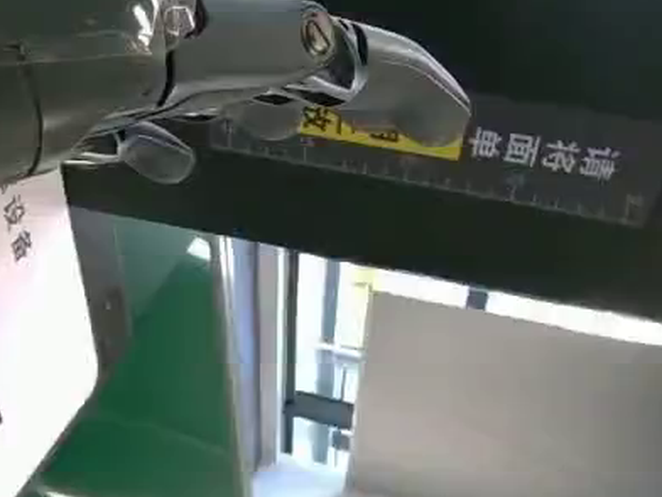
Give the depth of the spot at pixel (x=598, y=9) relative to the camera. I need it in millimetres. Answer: 267mm
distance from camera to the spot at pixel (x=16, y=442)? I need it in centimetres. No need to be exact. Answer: 37cm
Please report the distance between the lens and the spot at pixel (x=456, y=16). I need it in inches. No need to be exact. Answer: 11in
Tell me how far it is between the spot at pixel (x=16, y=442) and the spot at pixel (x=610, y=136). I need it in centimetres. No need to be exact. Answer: 32cm
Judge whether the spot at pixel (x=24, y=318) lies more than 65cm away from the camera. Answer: No
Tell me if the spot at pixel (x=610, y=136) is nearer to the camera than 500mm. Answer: Yes
